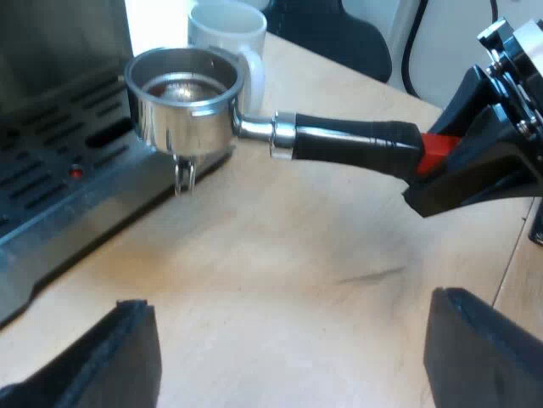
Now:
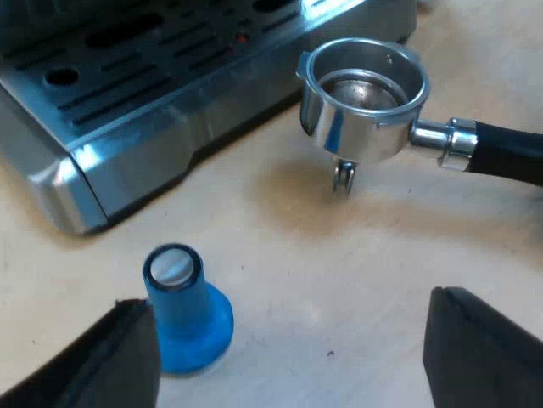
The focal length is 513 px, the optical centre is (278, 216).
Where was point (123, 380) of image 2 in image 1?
on the gripper
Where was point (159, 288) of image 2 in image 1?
out of view
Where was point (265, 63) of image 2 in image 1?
[98, 195]
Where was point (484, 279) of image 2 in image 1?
[303, 359]
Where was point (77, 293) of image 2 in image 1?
out of view
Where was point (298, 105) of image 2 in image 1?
[138, 222]
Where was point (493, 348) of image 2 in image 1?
on the gripper
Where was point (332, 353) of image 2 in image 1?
out of view
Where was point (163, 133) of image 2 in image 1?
[1, 272]
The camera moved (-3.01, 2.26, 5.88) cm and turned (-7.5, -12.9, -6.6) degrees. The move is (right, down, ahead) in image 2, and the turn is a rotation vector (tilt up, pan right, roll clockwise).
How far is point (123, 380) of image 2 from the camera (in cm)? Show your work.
In image 1: it moves with the camera, so can't triangulate
Depth by eye ≈ 9.6 cm
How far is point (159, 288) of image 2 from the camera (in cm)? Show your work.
In image 1: out of view, so can't triangulate
Depth by eye ≈ 21.2 cm
